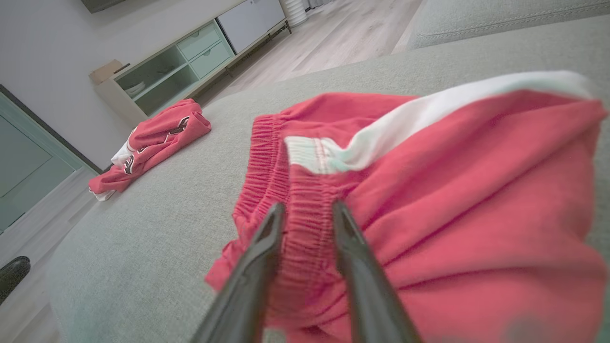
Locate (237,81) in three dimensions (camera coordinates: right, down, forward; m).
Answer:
(-0.612, -0.988, 2.112)

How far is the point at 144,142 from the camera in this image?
0.357 m

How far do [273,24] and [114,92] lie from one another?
5.639 feet

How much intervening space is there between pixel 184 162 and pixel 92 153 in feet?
6.515

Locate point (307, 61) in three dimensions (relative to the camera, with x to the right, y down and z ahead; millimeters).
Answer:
(14, -953, 1714)

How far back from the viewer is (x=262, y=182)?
0.447 feet

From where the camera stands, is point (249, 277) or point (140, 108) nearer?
point (249, 277)

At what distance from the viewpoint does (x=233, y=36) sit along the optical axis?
6.852 feet

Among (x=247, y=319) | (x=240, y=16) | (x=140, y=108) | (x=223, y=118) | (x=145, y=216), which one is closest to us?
(x=247, y=319)

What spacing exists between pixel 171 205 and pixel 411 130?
24.4 centimetres

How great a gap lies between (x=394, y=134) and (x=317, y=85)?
234 mm

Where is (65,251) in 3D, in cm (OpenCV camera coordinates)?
(-35.5, 8.9, 33.2)

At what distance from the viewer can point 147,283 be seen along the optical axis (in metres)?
0.192

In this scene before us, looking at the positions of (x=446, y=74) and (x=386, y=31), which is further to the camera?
(x=386, y=31)

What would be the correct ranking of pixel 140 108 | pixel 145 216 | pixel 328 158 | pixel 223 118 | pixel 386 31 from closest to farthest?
pixel 328 158, pixel 145 216, pixel 223 118, pixel 386 31, pixel 140 108

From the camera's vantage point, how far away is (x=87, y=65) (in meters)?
1.571

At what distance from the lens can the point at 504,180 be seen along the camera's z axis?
0.084m

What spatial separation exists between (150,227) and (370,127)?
0.795ft

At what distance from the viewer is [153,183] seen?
31.5 cm

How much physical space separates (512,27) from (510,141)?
41.0 centimetres

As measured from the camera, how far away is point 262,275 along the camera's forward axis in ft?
0.237

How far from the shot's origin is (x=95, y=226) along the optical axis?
31.9cm

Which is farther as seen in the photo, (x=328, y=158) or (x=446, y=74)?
(x=446, y=74)
